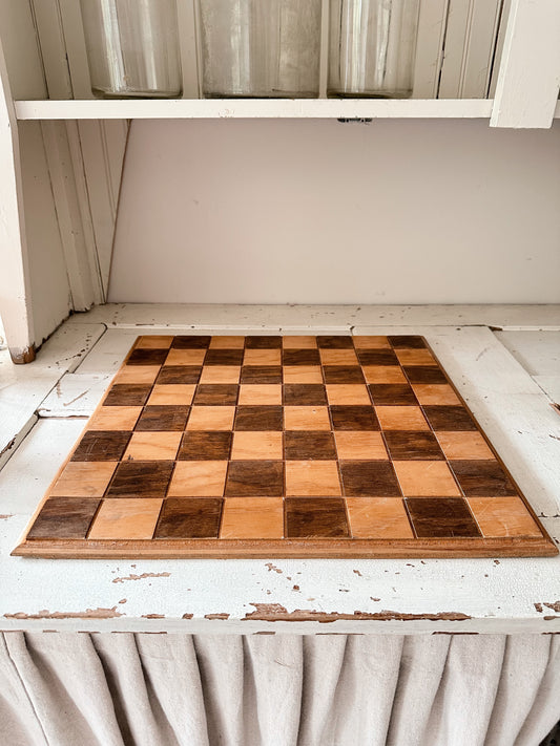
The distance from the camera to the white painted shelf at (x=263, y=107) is 114.6 cm.
